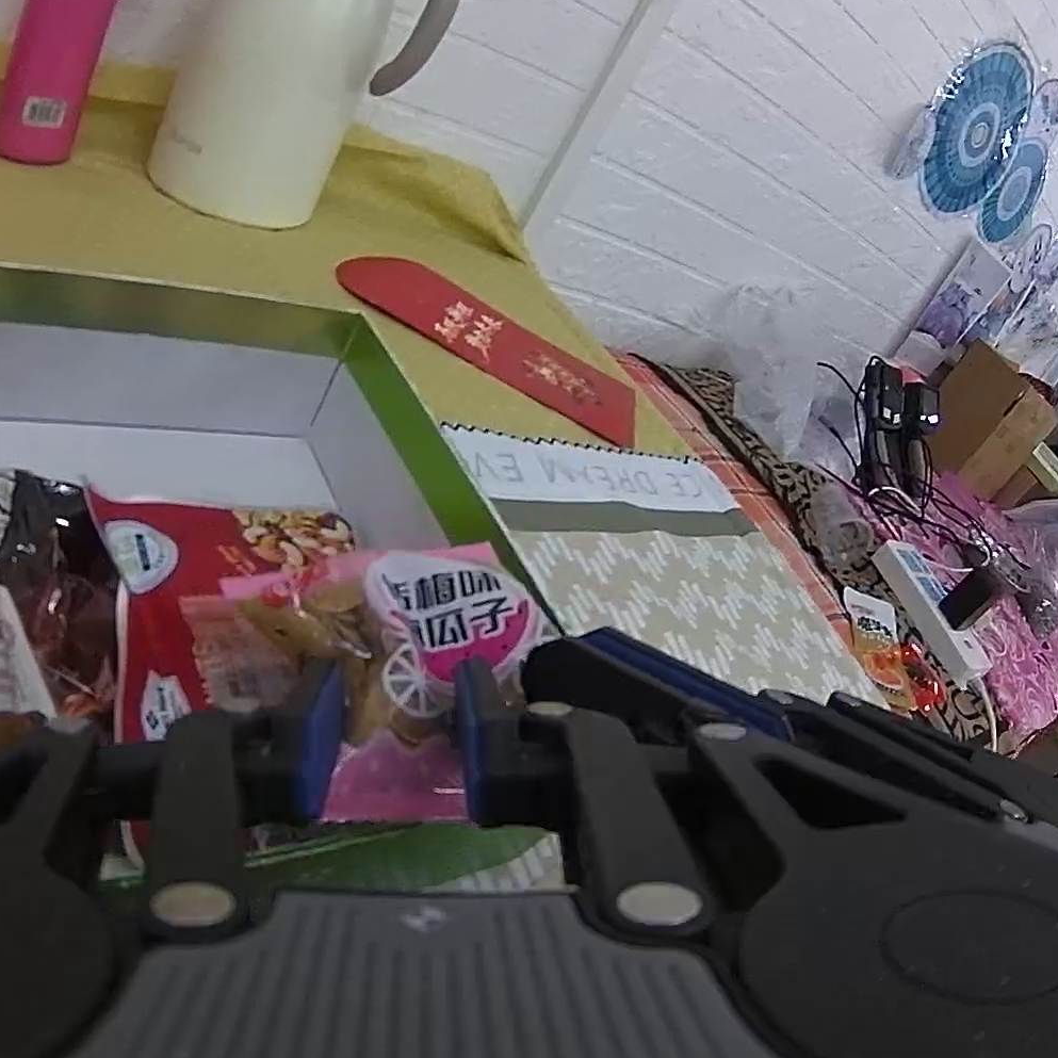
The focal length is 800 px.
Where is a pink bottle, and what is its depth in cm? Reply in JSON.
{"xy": [76, 18], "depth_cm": 41.0}
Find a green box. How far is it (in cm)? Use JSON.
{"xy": [12, 280], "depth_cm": 24.1}
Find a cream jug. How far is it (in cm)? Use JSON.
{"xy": [289, 50], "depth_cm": 45.2}
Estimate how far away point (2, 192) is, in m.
0.418
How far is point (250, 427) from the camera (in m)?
0.335
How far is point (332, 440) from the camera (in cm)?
33.6
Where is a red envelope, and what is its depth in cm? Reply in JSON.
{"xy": [491, 347], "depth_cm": 52.5}
